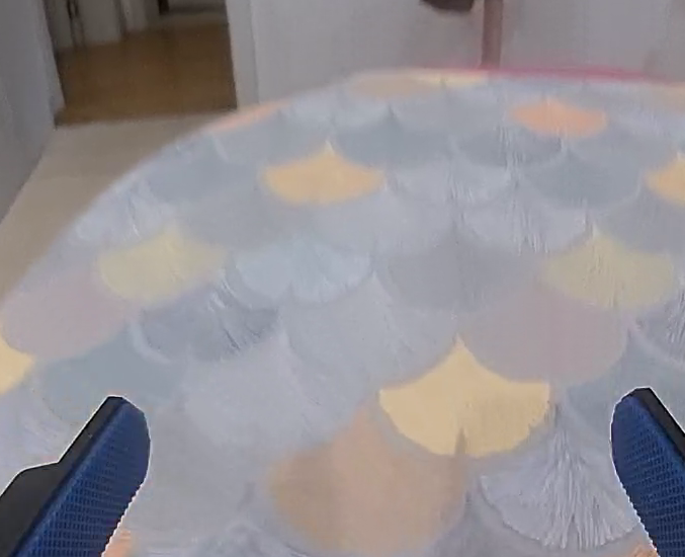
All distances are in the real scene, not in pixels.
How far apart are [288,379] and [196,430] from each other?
0.038 metres

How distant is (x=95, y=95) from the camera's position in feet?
7.476

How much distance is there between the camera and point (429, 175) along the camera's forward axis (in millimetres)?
314

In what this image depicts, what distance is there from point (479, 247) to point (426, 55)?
5.098ft

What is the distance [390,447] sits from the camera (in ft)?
0.654

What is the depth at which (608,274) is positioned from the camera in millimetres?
252

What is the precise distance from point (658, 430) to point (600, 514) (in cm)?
10.0

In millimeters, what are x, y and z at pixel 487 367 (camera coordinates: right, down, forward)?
(52, 33, 222)

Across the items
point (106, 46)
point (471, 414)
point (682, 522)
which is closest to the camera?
point (682, 522)

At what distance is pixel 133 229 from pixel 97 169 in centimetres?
168.3

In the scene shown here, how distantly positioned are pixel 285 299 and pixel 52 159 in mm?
1932

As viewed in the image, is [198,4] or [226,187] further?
[198,4]

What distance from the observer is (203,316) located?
0.250 m

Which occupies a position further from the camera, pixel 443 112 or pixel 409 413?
pixel 443 112

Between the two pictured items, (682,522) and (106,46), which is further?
(106,46)

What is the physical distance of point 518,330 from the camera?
23.4 centimetres

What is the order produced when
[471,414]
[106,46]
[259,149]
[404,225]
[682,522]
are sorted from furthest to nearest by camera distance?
[106,46] → [259,149] → [404,225] → [471,414] → [682,522]

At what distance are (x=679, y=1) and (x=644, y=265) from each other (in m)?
1.760

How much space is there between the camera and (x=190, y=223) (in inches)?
11.78

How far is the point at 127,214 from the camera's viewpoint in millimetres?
309

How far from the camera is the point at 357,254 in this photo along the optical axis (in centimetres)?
27.4

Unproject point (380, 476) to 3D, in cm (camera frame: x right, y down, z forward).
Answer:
(1.2, 6.3, 19.1)

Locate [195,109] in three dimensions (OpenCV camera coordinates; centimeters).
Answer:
(-51.7, -57.9, 207.9)
